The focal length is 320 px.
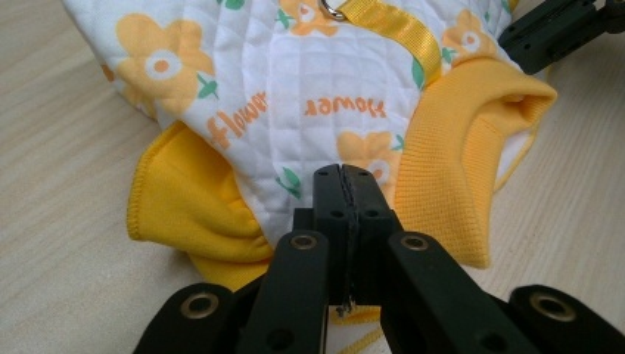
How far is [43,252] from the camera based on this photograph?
0.323 ft

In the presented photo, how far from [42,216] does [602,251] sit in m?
0.217

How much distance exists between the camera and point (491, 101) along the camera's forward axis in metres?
0.133

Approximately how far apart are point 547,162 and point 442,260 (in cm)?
13.5

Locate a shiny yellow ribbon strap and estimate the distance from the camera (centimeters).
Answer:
(401, 30), 13.1 centimeters

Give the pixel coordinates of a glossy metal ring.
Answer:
(332,11)

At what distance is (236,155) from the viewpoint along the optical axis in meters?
0.099

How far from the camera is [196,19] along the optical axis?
9.8cm

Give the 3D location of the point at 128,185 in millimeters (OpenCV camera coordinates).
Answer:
(-66, 3, 114)

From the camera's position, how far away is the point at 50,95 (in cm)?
12.5

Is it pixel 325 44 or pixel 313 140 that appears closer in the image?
pixel 313 140

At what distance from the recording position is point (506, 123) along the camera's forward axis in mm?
143

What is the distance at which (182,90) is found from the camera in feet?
0.310

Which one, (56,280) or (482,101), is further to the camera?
(482,101)

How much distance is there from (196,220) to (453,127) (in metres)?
0.099

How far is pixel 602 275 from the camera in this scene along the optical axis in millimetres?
132

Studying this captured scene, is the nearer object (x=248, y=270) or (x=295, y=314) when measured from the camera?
(x=295, y=314)

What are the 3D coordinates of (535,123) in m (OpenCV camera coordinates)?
(0.111, -0.027, 0.159)

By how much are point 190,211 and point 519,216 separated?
0.135 metres
